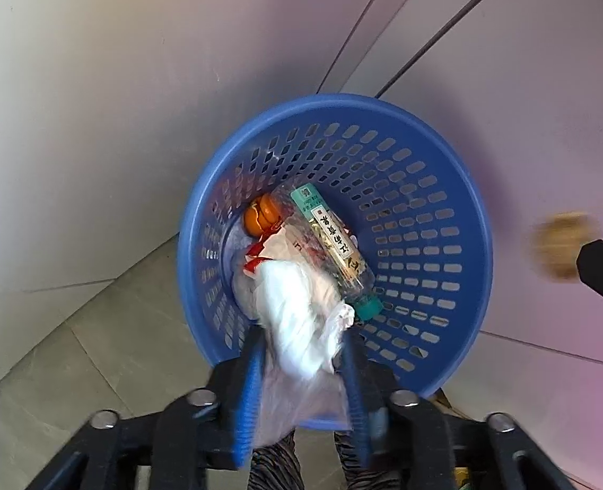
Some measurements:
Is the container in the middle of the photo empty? No, it has items inside
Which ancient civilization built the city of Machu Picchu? The Inca
Please tell me whether the spot near (x=299, y=321) or the grey tile floor near (x=34, y=370) is farther from the camera. the grey tile floor
In this picture, how far from the camera is the green cap near (x=368, y=308)? I need it in cm. around 37.7 cm
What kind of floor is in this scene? It is a grey tiled floor next to pale, smooth panels.
Pixel (x=265, y=356) vs the blue basket near (x=453, y=206), which is nearer the lens? pixel (x=265, y=356)
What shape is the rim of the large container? Round
